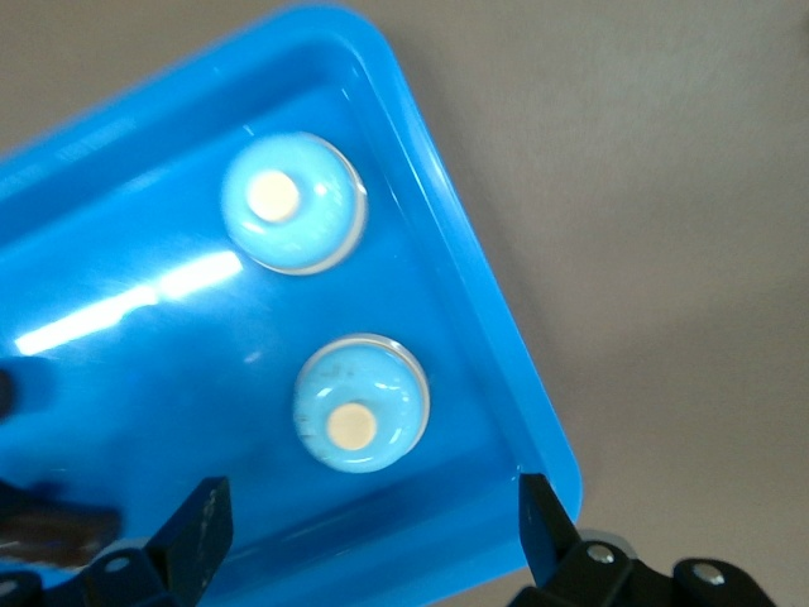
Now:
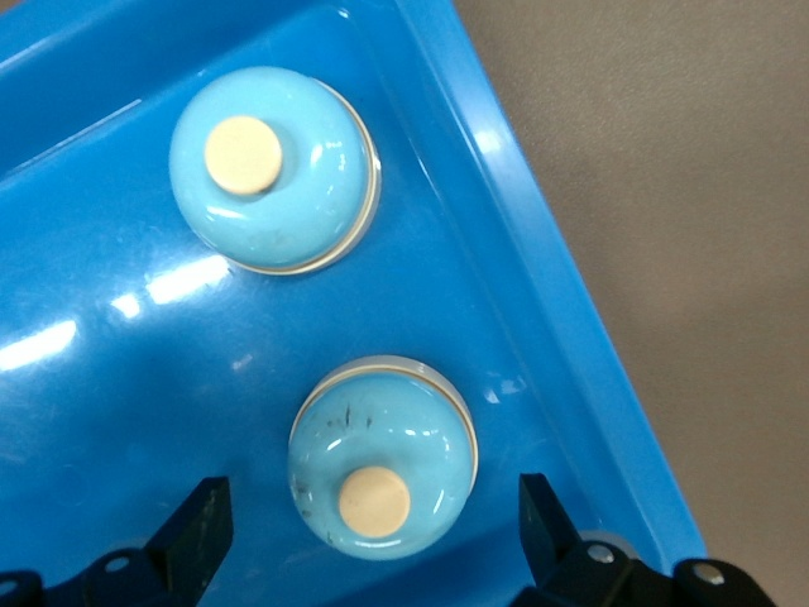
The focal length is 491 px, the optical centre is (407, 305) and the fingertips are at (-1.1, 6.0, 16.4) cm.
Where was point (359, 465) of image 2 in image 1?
[343, 403]
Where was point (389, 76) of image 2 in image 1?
[372, 134]
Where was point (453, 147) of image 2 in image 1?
[413, 187]
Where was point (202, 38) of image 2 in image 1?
[245, 109]
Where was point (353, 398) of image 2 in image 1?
[340, 359]
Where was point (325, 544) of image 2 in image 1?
[316, 461]
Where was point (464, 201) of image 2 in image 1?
[422, 225]
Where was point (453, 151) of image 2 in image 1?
[414, 190]
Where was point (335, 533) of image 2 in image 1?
[324, 449]
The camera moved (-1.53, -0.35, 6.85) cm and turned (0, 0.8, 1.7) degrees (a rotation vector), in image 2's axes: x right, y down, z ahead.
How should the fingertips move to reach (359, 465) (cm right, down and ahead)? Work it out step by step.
Same point in image 1: (343, 403)
Lens distortion: small
With the camera's turn undone = (343, 403) rotated by (0, -0.8, -1.7) degrees = (339, 405)
Shift in y = 405 - 465 = -60 px
Pixels from centre = 405 - 305 = 100 px
Depth = (focal length * move down - pixels from centre * move ahead) / shift = (491 * (-0.35) - 100 * 6.85) / (-60) = (-171.85 - 685) / (-60) = -856.85 / (-60) = 14.3 cm
Right of the camera = (x - centre x) * depth / focal length = (359 - 407) * 14.3 / 491 = -1.4 cm
Down from the camera = (y - centre y) * depth / focal length = (465 - 305) * 14.3 / 491 = 4.7 cm
Offset = (right, down, depth) - fingertips = (-1.4, 4.7, 14.3) - (-1.1, 6.0, 16.4) = (-0.3, -1.3, -2.1) cm
If I closed now, would that point be between the fingertips? maybe
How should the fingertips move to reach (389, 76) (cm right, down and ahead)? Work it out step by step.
Same point in image 1: (372, 134)
Lens distortion: small
With the camera's turn undone = (372, 134) rotated by (0, -0.8, -1.7) degrees = (360, 135)
Shift in y = 135 - 76 = 59 px
Pixels from centre = 135 - 305 = -170 px
Depth = (focal length * move down - pixels from centre * move ahead) / shift = (491 * (-0.35) - (-170) * 6.85) / 59 = (-171.85 - (-1164.5)) / 59 = 992.65 / 59 = 16.8 cm
Right of the camera = (x - centre x) * depth / focal length = (389 - 407) * 16.8 / 491 = -0.6 cm
Down from the camera = (y - centre y) * depth / focal length = (76 - 305) * 16.8 / 491 = -7.8 cm
Offset = (right, down, depth) - fingertips = (-0.6, -7.8, 16.8) - (-1.1, 6.0, 16.4) = (0.5, -13.8, 0.4) cm
If I closed now, would that point be between the fingertips? no
